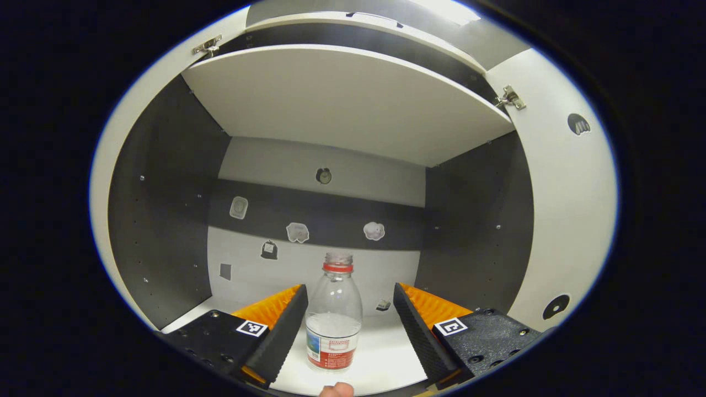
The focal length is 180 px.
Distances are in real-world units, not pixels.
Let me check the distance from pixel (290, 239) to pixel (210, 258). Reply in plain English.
Around 20.4 centimetres, point to point.
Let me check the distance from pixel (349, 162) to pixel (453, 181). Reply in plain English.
Around 22.2 centimetres, point to point.
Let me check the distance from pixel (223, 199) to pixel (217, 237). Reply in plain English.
Around 9.3 centimetres, point to point.
